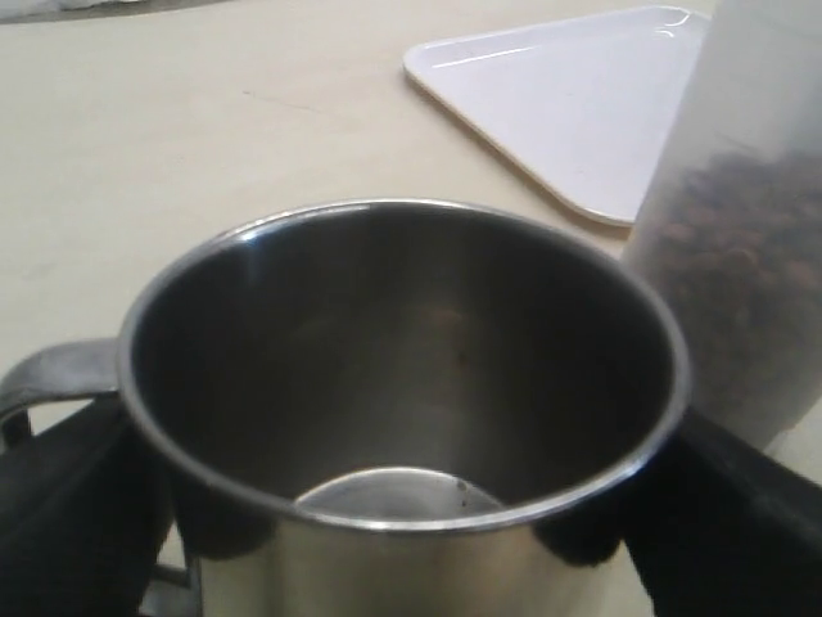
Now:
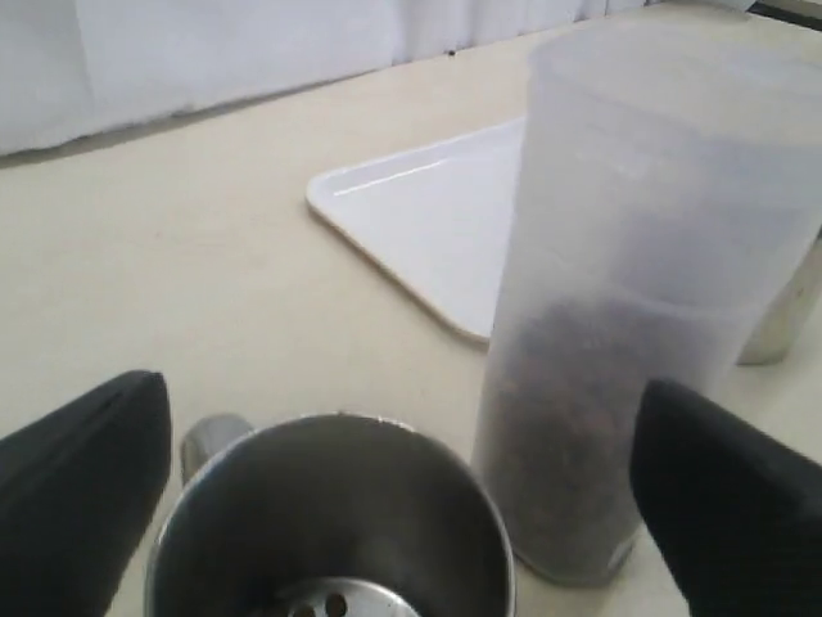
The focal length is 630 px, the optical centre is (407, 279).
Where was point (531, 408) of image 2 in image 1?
[706, 254]
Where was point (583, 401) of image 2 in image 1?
[787, 240]
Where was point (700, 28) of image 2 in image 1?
out of view
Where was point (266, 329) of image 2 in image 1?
[361, 191]
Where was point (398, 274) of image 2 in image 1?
[506, 148]
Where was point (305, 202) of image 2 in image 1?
[401, 71]
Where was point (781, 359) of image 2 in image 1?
out of view
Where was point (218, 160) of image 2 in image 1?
[309, 27]
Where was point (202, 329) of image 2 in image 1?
[294, 185]
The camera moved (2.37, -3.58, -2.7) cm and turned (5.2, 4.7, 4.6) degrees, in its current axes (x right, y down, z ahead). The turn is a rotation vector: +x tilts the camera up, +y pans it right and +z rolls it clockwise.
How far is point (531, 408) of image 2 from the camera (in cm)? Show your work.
Match in image 1: (706, 254)
Lens distortion: small
Without the rotation = (706, 254) rotated by (-5.2, -4.7, -4.6) degrees = (644, 290)
Disparity in y = 290 - 408 = -118 px
Pixels from centre = 290 - 279 = 11 px
Depth = (focal length * move down - pixels from centre * move ahead) / disparity = (630 * (-3.58) - 11 * (-2.7)) / (-118) = (-2255.4 - (-29.7)) / (-118) = -2225.7 / (-118) = 18.9 cm
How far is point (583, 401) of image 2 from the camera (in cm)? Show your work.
Match in image 1: (787, 240)
Lens distortion: small
Without the rotation = (787, 240) rotated by (-5.2, -4.7, -4.6) degrees = (717, 271)
Disparity in x = 717 - 583 = 134 px
Pixels from centre = 717 - 407 = 310 px
Depth = (focal length * move right - pixels from centre * move ahead) / disparity = (630 * 2.37 - 310 * (-2.7)) / 134 = (1493.1 - (-837)) / 134 = 2330.1 / 134 = 17.4 cm
